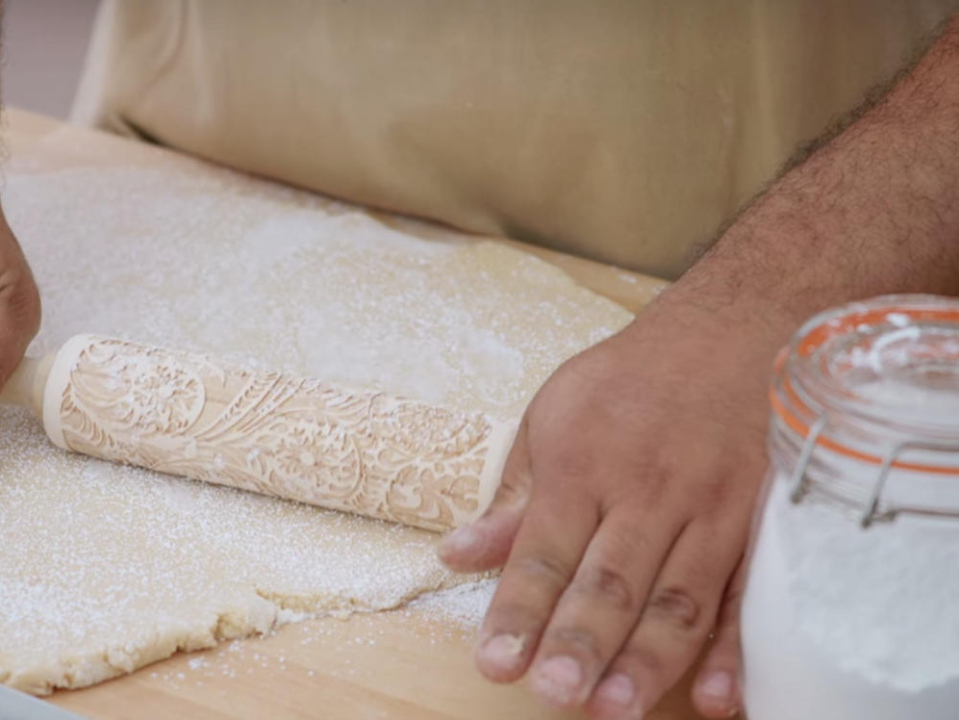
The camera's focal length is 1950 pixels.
Which one is closer to the lens, the surface at (180, 261) or the surface at (52, 551), in this image?
=> The surface at (52, 551)
How far does the surface at (18, 414) sit from the engraved wooden rolling pin at (267, 431)?
=> 139 mm
Would the engraved wooden rolling pin at (267, 431) be more than 1800 mm from the camera in this shot? Return a boolean.
=> False
